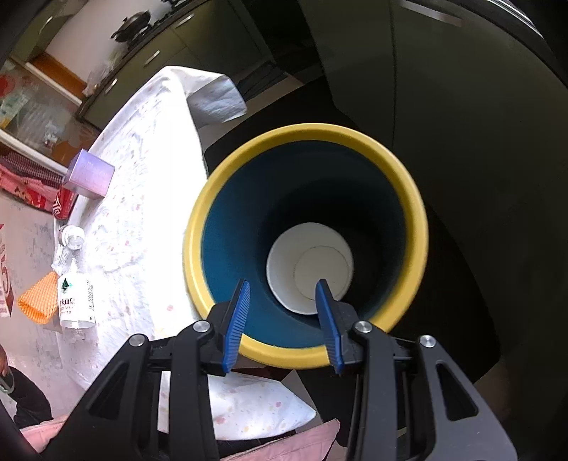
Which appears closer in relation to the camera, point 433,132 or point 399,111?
point 433,132

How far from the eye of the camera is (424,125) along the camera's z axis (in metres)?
0.42

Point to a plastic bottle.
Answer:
(73, 284)

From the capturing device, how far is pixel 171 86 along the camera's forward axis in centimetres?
29.0

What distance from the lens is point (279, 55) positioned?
979mm

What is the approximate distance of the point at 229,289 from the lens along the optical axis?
244 millimetres

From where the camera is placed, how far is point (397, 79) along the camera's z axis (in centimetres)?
38.7

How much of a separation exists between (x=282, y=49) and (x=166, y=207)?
1150 millimetres

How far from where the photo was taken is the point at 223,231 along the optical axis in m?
0.26

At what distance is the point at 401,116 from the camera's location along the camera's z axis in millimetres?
490

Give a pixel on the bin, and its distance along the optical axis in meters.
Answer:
(199, 216), 0.229 meters

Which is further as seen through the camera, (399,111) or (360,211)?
(399,111)

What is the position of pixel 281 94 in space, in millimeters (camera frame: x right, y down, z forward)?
(0, -833, 1131)

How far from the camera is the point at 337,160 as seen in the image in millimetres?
219

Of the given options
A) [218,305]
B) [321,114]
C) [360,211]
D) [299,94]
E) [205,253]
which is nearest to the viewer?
[218,305]

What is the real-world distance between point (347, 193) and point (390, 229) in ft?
0.25

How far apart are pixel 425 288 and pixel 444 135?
0.53 metres

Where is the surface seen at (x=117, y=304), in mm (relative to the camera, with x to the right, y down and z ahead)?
(-190, 84, 190)

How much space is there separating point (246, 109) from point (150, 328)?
49.4cm
